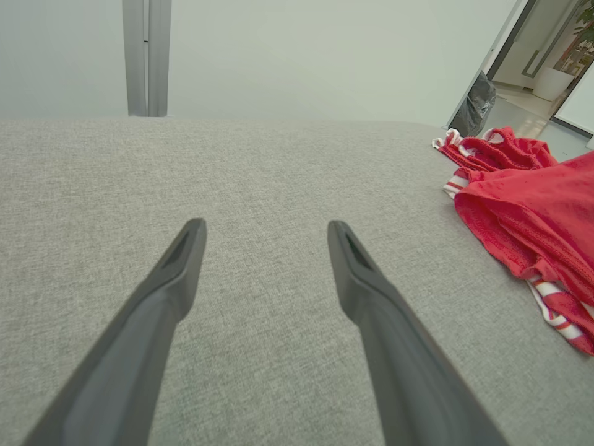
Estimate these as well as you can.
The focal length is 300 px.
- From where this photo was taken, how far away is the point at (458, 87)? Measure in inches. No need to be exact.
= 39
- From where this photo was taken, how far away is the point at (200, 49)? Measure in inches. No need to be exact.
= 21
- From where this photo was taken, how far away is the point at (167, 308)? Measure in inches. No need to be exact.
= 3
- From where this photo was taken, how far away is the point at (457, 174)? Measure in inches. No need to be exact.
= 12
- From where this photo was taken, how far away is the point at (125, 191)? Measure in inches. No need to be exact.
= 7
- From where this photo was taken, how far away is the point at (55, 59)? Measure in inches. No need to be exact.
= 17
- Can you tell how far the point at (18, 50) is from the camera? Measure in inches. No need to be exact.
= 15
